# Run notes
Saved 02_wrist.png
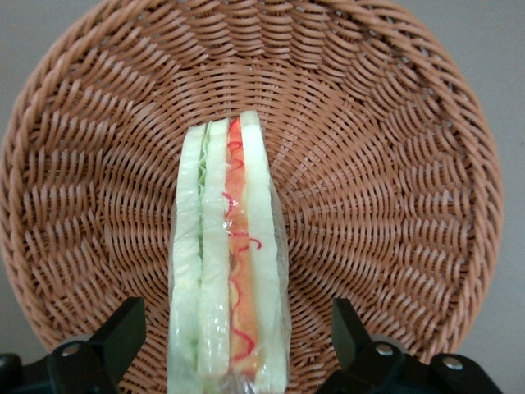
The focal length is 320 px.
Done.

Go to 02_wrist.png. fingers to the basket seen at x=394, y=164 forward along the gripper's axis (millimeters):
63
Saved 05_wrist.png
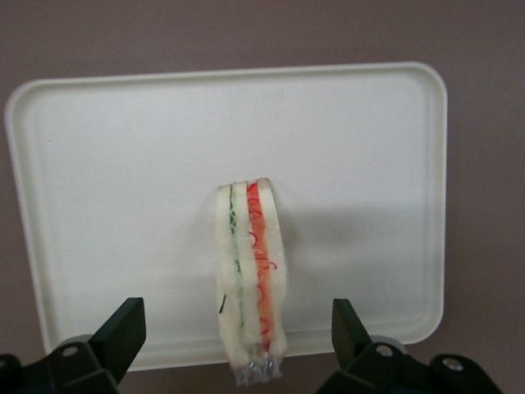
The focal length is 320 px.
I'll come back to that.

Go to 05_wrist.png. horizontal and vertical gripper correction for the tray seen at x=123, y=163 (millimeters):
left by 112, up by 65
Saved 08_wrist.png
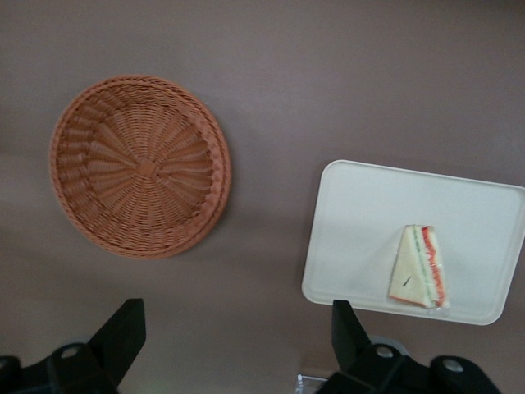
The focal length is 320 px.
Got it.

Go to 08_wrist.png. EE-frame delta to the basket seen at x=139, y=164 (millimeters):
left by 199, up by 51, forward by 393
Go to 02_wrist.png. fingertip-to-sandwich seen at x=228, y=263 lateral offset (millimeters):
left by 4
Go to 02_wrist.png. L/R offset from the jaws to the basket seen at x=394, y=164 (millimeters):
right by 100
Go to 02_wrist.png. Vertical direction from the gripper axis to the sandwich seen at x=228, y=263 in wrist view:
up
